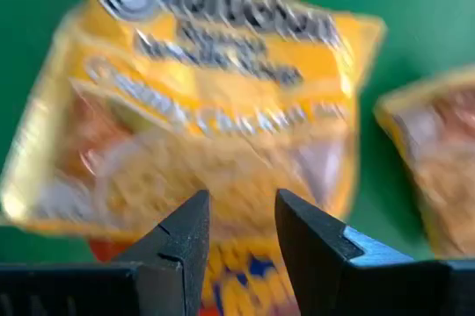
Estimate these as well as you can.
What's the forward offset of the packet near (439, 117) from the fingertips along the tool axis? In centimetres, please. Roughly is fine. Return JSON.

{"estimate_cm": 6}

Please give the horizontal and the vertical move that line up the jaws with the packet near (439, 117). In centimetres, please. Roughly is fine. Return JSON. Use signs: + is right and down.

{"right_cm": 11, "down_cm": -2}

